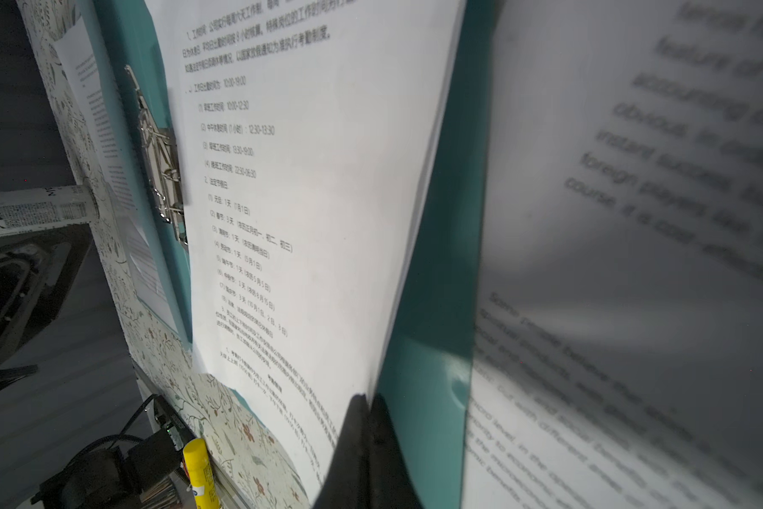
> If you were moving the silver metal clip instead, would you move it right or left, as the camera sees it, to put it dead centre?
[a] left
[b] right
b
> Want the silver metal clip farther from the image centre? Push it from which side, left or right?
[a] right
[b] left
a
